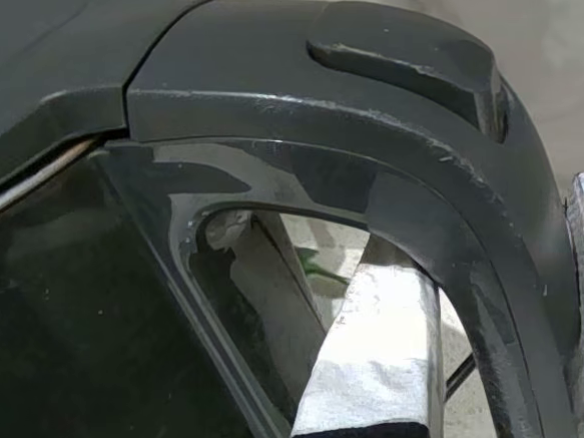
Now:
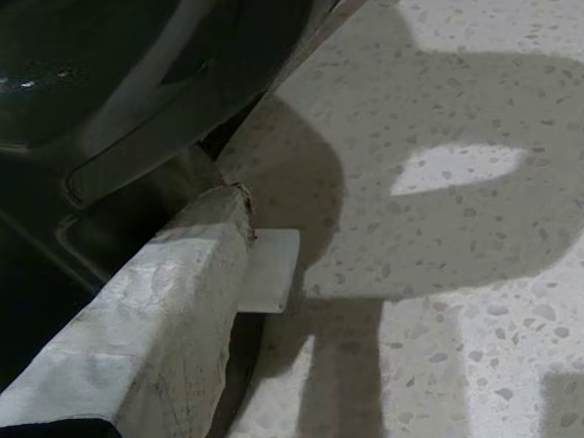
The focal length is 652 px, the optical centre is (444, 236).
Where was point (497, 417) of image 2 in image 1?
out of view
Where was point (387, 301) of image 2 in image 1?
out of view
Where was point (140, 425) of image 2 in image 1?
on the gripper
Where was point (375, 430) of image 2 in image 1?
out of view
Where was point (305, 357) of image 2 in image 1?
out of view
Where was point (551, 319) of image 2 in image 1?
out of view
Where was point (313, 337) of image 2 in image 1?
out of view
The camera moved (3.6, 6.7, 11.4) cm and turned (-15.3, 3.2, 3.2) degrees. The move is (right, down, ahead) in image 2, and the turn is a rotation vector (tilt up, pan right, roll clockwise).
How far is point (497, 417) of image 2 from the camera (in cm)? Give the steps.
Same point in image 1: out of view, so can't triangulate
Estimated depth ≈ 14.9 cm
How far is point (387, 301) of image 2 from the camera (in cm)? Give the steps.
Same point in image 1: out of view, so can't triangulate
Estimated depth ≈ 16.9 cm
